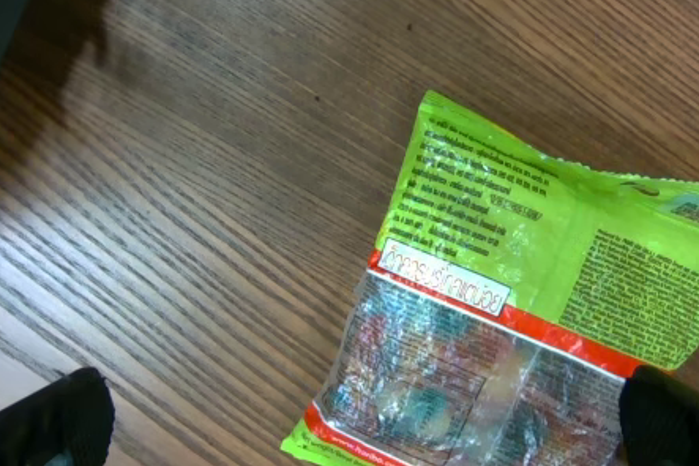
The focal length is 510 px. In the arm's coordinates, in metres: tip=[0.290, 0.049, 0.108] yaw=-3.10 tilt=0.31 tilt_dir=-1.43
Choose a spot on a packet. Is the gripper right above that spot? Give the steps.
Packet: pixel (554, 274)
Going straight down, the gripper lands at: (376, 263)
Offset right in the image ~ 0.066 m
Offset up in the image ~ -0.001 m
Image right, in the arm's axes = (cos(yaw), sin(yaw)) = (cos(-3.10), sin(-3.10)) = (-0.999, -0.042)
Image up, in the arm's axes = (-sin(yaw), cos(yaw)) = (0.042, -0.999)
Move = offset right * image right + offset up * image up = 0.066 * (-0.999, -0.042) + (-0.001) * (0.042, -0.999) = (-0.066, -0.002) m
Goal = tip + move = (0.290, 0.049) + (-0.066, -0.002) = (0.224, 0.047) m
Distance to move = sqrt((-0.066)**2 + (-0.002)**2) = 0.066 m
Lined up (within 0.02 m)? 0.066 >= 0.02, so no
